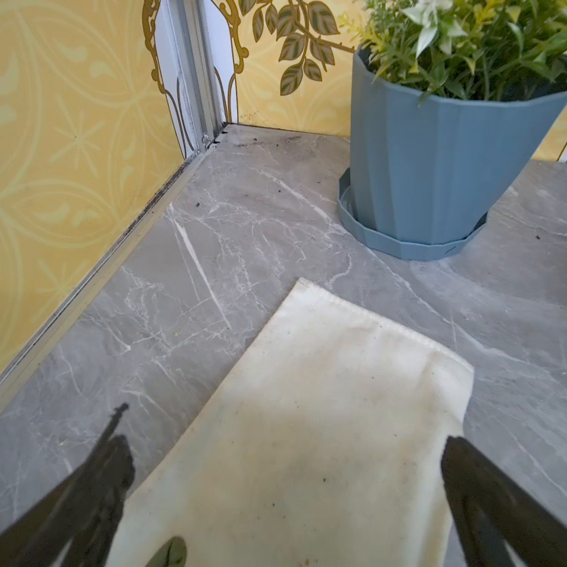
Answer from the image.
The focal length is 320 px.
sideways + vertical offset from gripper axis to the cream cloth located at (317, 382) The sideways and vertical offset from the gripper's axis to the cream cloth located at (317, 382) is 2.1 cm right and 5.3 cm down.
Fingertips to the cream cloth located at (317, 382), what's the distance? The cream cloth located at (317, 382) is located 10.0 cm from the end effector's fingertips.
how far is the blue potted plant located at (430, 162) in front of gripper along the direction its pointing Projected onto the approach axis, the distance from the fingertips to the blue potted plant located at (430, 162) comes to 14.1 cm.
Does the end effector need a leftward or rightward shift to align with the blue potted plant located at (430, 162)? The blue potted plant located at (430, 162) is positioned to the gripper's right.
